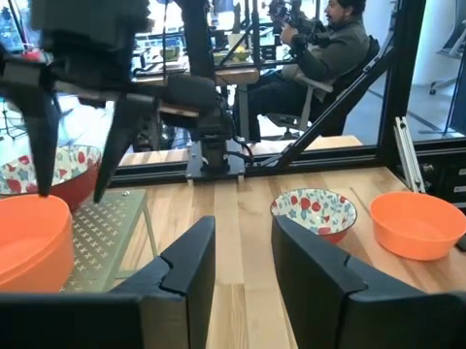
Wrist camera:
**How far does the plain orange mini bowl at pixel (16, 228) sit to either side of the jaws, in centimetres?**
left 18.2 cm

**What direction, left or right, puts the gripper in line with the floral bowl at pixel (11, 180)?**
left

**What's the depth of the plain orange mini bowl at pixel (16, 228) in this frame, in centimetres?**
26.8 cm

**How far forward is the floral bowl at pixel (11, 180), measured from the fingertips along where the gripper points, in centimetres?**
24.5 cm

